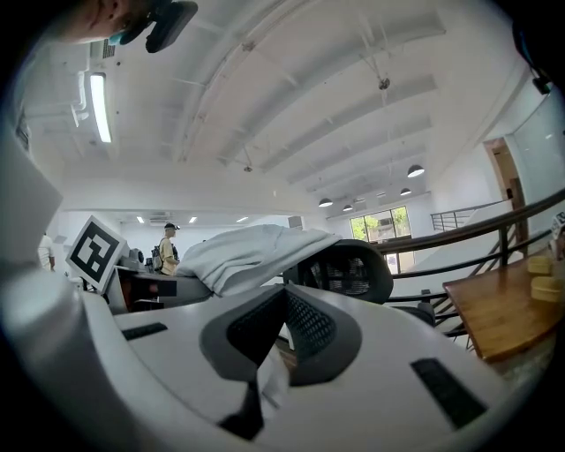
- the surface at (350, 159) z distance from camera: 401.2 centimetres
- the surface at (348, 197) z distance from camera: 634.6 centimetres
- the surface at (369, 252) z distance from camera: 24.7 centimetres
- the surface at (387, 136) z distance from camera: 290.2 centimetres
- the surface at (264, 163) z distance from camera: 423.4 centimetres
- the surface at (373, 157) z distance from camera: 380.8 centimetres
